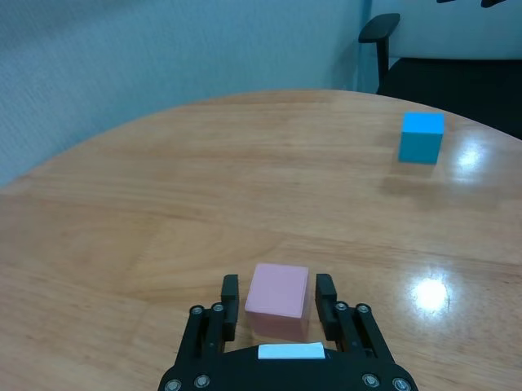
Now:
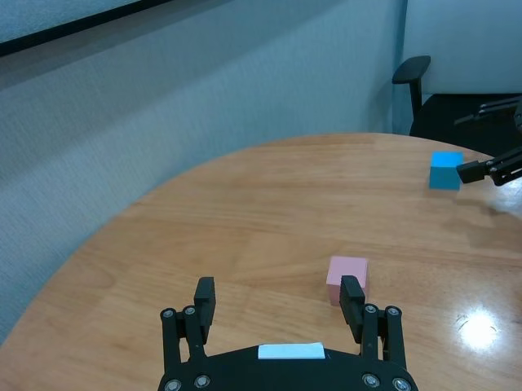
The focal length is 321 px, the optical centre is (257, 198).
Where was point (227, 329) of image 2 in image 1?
[102, 372]
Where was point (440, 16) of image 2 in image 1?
out of view
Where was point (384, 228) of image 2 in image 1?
[338, 216]
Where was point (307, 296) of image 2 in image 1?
hidden
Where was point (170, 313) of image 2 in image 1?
on the gripper
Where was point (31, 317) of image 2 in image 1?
out of view
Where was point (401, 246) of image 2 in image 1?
[359, 242]
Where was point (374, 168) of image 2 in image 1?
[330, 133]
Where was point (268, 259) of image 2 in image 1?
[179, 259]
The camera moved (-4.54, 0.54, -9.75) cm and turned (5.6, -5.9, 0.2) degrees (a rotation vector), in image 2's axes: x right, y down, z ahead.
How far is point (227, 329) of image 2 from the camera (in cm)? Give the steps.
Same point in image 1: (102, 372)
Lens distortion: small
Corrected for the turn = (102, 372) rotated by (-5.6, 5.9, -0.2) degrees = (134, 407)
Shift in x = 134 - 227 = -93 px
Pixels from centre = 134 - 257 = -123 px
Depth = (focal length * move right - pixels from centre * move ahead) / shift = (321 * (-4.54) - (-123) * (-9.75)) / (-93) = (-1457.34 - 1199.25) / (-93) = -2656.59 / (-93) = 28.6 cm
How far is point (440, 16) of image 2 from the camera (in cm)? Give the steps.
Same point in image 1: out of view, so can't triangulate
Depth by eye ~ 105.5 cm
